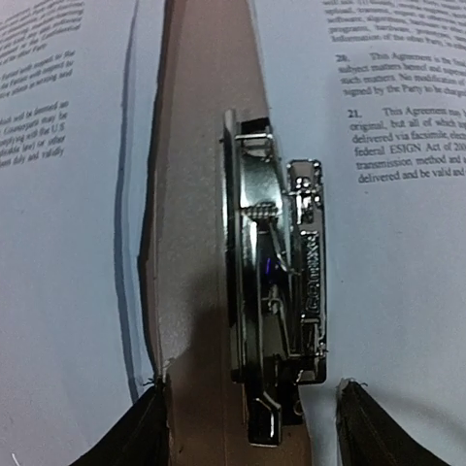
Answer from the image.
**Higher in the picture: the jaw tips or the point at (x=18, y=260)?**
the point at (x=18, y=260)

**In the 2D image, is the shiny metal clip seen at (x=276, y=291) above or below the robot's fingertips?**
above

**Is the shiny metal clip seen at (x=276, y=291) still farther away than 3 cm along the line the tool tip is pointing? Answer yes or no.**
no

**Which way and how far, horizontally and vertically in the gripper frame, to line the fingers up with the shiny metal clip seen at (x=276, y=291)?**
0.6 cm right, then 3.3 cm up

